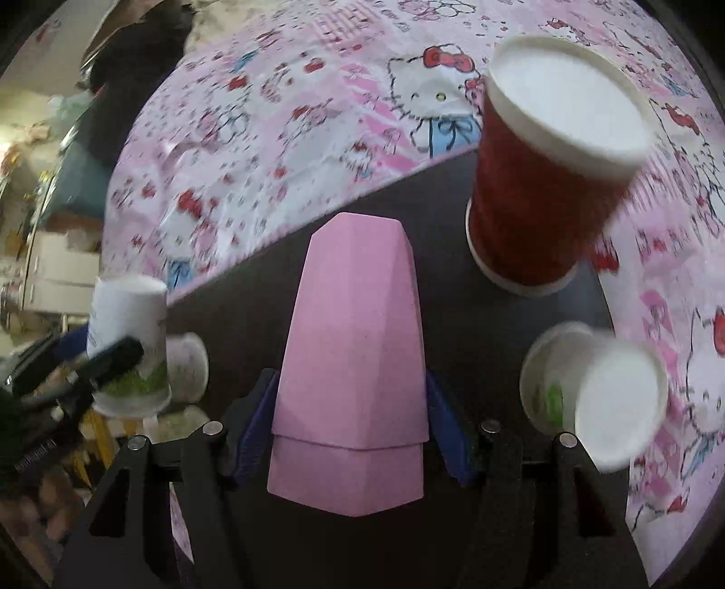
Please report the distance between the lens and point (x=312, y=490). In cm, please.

8.0 cm

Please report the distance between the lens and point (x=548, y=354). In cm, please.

12.1 cm

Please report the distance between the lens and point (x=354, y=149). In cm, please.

21.7 cm

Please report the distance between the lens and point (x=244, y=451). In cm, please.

6.9 cm

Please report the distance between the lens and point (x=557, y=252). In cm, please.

9.4 cm

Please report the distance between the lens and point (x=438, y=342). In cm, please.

17.3 cm

